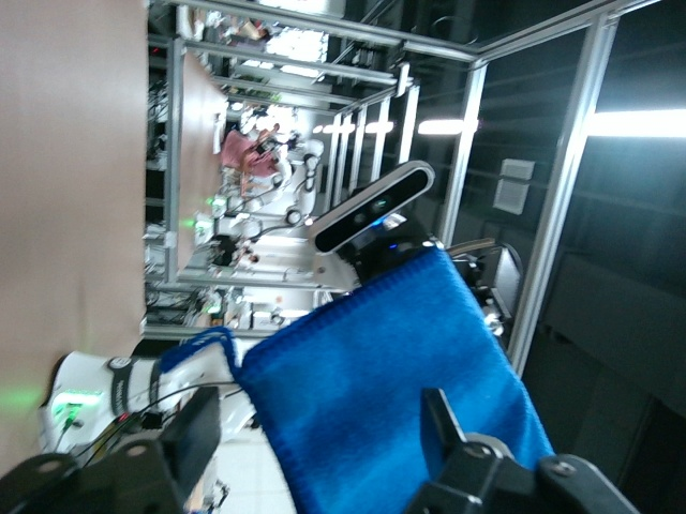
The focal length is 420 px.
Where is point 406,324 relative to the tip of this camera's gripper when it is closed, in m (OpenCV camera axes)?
(0.039, -0.032, 0.032)

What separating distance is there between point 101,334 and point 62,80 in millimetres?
656

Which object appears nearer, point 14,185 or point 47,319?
point 14,185

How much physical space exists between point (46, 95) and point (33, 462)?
903 mm

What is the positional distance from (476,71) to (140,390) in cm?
145.3

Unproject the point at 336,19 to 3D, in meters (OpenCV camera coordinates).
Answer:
(-0.033, -0.779, 1.327)

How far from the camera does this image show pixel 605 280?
99.66 inches

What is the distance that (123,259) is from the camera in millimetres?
1308

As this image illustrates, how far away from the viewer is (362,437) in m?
0.177

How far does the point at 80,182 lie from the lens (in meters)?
0.951

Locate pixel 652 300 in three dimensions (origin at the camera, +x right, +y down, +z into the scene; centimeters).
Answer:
(165.4, 21.0, 222.5)

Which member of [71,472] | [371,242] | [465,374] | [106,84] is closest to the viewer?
[71,472]

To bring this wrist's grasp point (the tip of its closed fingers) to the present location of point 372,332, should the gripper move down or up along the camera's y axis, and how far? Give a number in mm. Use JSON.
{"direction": "up", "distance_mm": 30}

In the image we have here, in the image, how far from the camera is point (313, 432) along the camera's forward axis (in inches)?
6.75

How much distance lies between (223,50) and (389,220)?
197.1cm

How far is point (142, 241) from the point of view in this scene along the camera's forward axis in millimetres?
1511

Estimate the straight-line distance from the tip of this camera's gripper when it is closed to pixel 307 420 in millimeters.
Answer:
10

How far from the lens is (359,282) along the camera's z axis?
0.845 feet

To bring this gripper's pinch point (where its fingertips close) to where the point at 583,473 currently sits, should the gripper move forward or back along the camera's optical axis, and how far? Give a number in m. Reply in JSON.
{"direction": "back", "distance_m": 0.066}

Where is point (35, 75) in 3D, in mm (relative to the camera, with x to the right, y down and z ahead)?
(-551, -331, 732)

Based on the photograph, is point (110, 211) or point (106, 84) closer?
point (106, 84)

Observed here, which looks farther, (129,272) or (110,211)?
(129,272)

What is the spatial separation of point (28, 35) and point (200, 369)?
700 mm

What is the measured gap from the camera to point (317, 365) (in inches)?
7.05

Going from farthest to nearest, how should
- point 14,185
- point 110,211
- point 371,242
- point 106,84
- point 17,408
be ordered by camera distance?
point 110,211 > point 106,84 > point 17,408 > point 14,185 > point 371,242

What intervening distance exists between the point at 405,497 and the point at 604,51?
107.4 centimetres

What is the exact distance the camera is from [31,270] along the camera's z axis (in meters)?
0.757
